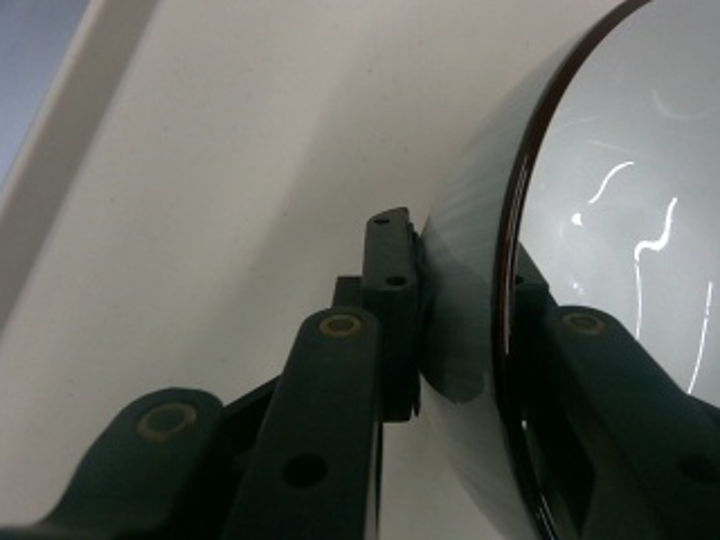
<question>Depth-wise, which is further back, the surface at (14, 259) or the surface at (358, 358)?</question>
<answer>the surface at (14, 259)</answer>
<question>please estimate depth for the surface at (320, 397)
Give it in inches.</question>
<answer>2.4 inches</answer>
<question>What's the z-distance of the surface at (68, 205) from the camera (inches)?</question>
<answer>5.0 inches</answer>
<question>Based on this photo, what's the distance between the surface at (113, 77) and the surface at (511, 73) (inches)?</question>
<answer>4.2 inches</answer>
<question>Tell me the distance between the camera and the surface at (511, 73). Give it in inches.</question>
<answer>5.5 inches</answer>
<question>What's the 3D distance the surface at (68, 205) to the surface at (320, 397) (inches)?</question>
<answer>3.9 inches</answer>
